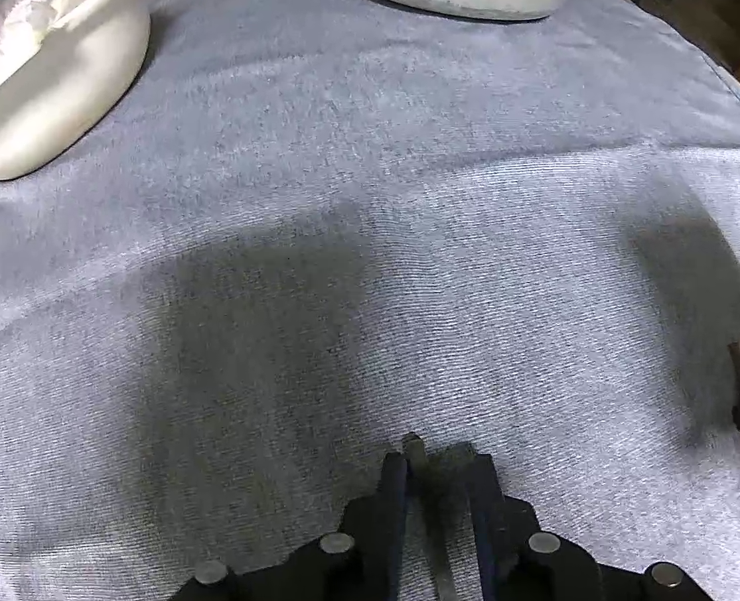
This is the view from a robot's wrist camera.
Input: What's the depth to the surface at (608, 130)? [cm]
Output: 19 cm
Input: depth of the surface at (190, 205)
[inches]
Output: 6 in
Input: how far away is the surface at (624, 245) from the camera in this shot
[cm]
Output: 16 cm
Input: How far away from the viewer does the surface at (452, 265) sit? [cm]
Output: 15 cm
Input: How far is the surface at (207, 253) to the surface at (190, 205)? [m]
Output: 0.03 m
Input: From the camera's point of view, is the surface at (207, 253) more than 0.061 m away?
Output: yep
